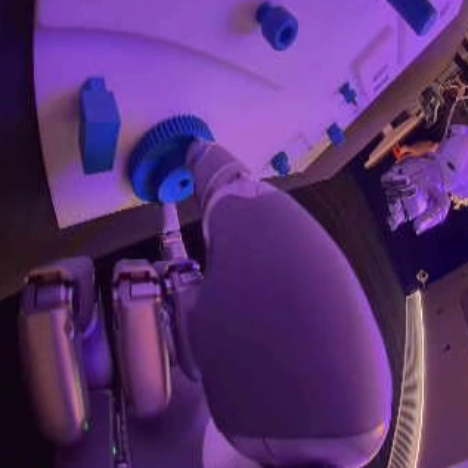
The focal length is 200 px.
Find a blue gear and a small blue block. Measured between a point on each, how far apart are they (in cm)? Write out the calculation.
Blue gear: pixel (169, 157), depth ~ 11.0 cm
Small blue block: pixel (99, 123), depth ~ 5.3 cm
Difference in the image plane ~ 1.2 cm
Depth difference = 11.0 - 5.3 = 5.7 cm
Distance = sqrt(difference in the image plane**2 + depth difference**2) = sqrt(1.2**2 + 5.7**2) = 5.8 cm
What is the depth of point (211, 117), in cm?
11.7
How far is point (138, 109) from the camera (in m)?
0.084
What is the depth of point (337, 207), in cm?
136.8
